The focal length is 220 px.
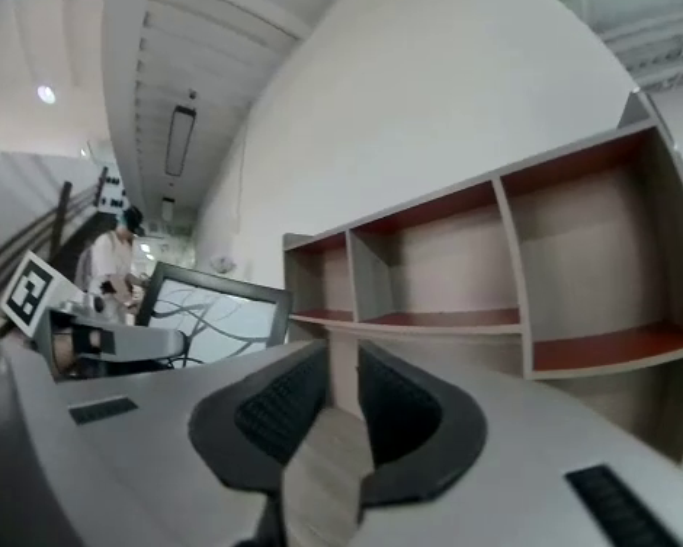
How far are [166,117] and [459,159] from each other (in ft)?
8.95

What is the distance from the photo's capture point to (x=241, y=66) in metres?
1.23

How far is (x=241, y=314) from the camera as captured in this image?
0.21 m

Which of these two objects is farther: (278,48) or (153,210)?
(153,210)

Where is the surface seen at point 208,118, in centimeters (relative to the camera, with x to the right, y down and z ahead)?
(-141.0, -155.7, 170.7)

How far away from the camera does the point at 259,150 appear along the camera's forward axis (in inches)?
52.40

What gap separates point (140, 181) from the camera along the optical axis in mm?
2421

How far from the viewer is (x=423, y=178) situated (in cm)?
48.5

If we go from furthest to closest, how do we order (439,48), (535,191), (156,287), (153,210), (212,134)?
(153,210)
(212,134)
(439,48)
(535,191)
(156,287)

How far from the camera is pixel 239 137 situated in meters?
1.83

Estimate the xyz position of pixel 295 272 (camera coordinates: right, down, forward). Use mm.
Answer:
(-154, -1, 736)

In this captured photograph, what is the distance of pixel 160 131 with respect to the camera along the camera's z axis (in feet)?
5.58

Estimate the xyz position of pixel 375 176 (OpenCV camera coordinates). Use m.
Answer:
(0.102, -0.282, 0.596)

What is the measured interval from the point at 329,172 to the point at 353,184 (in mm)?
154

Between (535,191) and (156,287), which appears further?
(535,191)

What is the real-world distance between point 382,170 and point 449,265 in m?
0.33

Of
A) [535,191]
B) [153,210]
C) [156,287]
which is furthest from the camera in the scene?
[153,210]

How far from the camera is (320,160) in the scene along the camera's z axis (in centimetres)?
79.7

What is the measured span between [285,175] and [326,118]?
0.36m

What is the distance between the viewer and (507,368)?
1.181ft

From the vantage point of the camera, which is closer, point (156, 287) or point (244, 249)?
point (156, 287)

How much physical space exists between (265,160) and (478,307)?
137.2 cm

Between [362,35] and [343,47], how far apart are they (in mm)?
128
